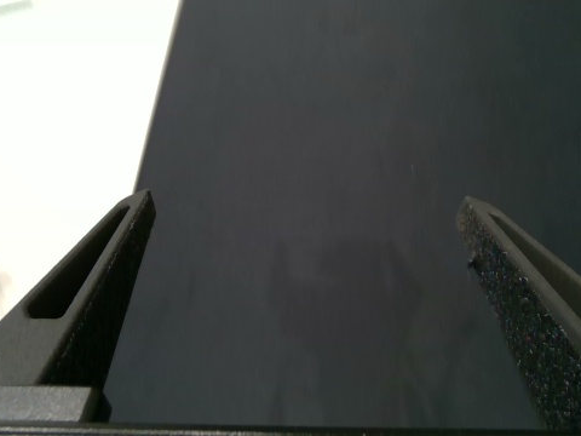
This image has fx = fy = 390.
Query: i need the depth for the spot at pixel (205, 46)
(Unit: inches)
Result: 21.5 inches
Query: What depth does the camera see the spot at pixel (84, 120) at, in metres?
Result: 0.541 metres
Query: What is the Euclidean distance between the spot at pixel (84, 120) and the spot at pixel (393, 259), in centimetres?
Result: 46.0 centimetres
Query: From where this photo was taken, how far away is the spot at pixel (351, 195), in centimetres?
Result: 39.9 centimetres
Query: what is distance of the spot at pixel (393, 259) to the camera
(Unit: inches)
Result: 14.2 inches
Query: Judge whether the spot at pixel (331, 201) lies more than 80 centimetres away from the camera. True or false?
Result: false
